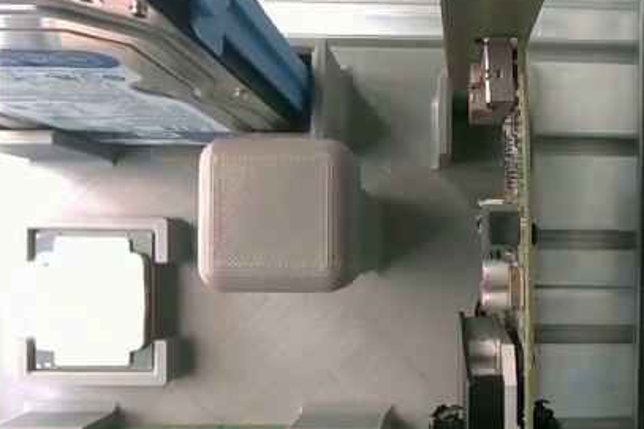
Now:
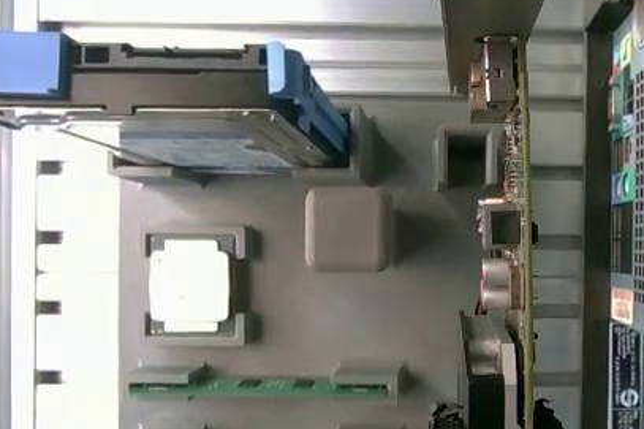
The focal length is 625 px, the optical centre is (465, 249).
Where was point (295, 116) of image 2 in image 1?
[184, 14]
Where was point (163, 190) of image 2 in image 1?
[59, 169]
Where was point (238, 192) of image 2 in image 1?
[161, 171]
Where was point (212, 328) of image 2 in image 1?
[122, 360]
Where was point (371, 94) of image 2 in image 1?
[350, 38]
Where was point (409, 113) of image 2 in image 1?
[397, 63]
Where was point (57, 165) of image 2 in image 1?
out of view
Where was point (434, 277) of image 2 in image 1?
[432, 289]
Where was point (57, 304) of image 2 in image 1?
out of view
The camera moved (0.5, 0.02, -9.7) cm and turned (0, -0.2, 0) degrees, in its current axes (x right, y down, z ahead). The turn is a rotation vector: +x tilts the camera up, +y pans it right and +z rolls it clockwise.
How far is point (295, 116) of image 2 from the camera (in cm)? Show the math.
Match in image 1: (184, 14)
Lens distortion: small
Without the rotation = (184, 14) rotated by (0, 0.2, 0) degrees = (187, 14)
Disparity in x = 187 - 295 = -108 px
Pixels from centre = 187 - 465 = -278 px
Depth = (focal length × move right - pixels from centre × move ahead) / disparity = (625 × 0.5 - (-278) × (-9.7)) / (-108) = (312.5 - 2696.6) / (-108) = -2384.1 / (-108) = 22.1 cm
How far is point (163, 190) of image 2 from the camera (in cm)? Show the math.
Match in image 1: (59, 169)
Lens distortion: small
Without the rotation = (59, 169) rotated by (0, 0.2, 0) degrees = (62, 169)
Disparity in x = 62 - 163 = -101 px
Pixels from centre = 62 - 465 = -403 px
Depth = (focal length × move right - pixels from centre × move ahead) / disparity = (625 × 0.5 - (-403) × (-9.7)) / (-101) = (312.5 - 3909.1) / (-101) = -3596.6 / (-101) = 35.6 cm
